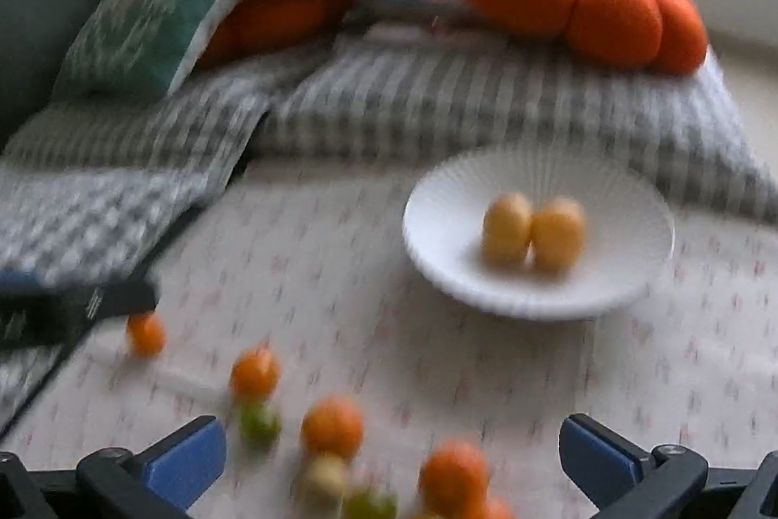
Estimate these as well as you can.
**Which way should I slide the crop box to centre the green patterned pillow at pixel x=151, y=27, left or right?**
Left.

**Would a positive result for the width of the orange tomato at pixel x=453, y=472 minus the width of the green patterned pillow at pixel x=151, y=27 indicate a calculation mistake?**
Yes.

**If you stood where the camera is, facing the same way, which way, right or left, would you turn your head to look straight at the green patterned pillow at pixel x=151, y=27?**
Left.

